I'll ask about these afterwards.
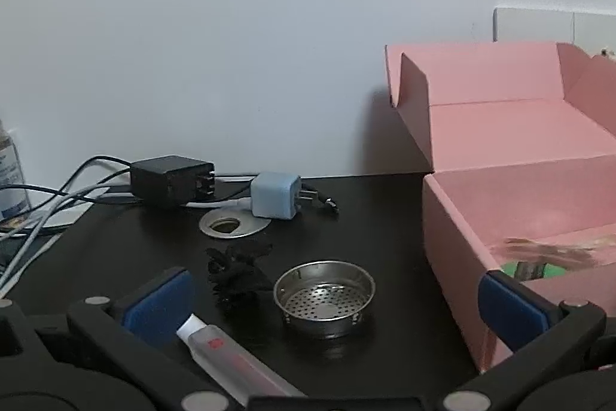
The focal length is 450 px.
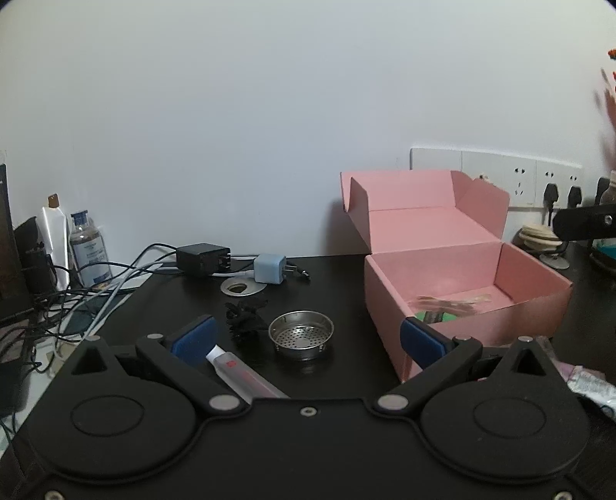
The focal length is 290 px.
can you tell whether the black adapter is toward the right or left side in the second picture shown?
left
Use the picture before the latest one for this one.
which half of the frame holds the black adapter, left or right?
left
